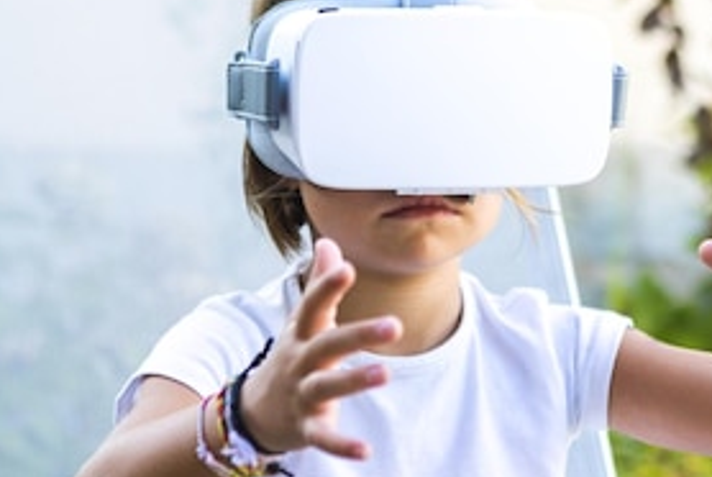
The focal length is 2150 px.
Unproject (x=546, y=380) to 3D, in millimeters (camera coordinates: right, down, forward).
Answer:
(196, 146, 2198)

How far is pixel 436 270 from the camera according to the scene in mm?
2109

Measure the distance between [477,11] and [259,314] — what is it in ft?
1.33

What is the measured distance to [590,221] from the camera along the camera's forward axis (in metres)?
6.00

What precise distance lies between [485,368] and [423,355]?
0.28 feet

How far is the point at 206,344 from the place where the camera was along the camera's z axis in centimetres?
208

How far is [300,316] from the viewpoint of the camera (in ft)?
5.33

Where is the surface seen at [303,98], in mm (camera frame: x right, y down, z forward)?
(-46, -123, 1913)

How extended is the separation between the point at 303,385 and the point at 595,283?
4.36 m

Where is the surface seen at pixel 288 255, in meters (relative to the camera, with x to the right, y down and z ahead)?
(-0.07, 0.02, 2.30)

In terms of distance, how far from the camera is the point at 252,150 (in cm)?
219

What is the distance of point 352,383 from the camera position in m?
1.58

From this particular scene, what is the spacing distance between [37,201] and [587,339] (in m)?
0.72

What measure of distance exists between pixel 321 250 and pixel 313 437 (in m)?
0.18

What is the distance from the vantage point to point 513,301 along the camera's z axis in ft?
7.40

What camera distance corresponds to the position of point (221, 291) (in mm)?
2621

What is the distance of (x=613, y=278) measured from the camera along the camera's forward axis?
19.3ft

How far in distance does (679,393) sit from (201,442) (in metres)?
0.64
